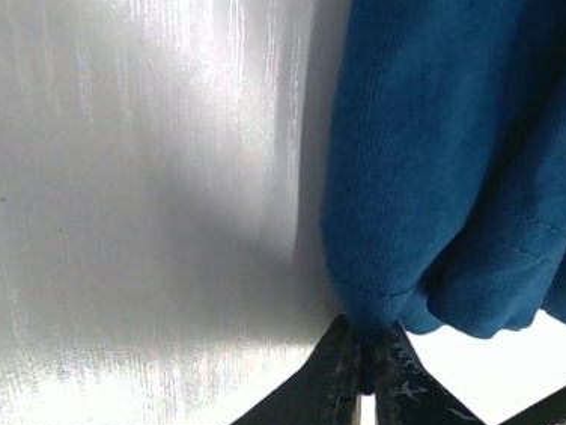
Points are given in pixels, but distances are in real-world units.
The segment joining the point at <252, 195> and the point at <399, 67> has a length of 1.3 inches.
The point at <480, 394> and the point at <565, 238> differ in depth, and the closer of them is the point at <565, 238>.
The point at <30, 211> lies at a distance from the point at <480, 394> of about 6.3 inches.
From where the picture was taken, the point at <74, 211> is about 4.0 inches away.
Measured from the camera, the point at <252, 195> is 4.6 inches away.
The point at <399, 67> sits 4.3 inches from the camera.
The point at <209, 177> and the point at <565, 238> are 3.2 inches apart.
